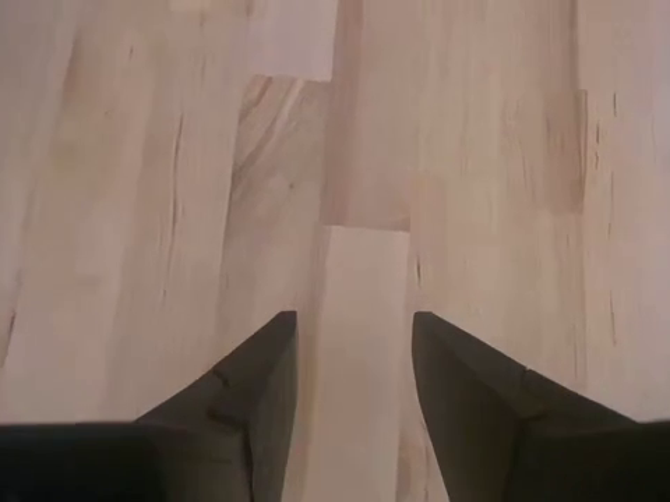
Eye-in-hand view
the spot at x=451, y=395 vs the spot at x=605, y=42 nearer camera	spot at x=451, y=395
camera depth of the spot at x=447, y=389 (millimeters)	86
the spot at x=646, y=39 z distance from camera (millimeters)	267
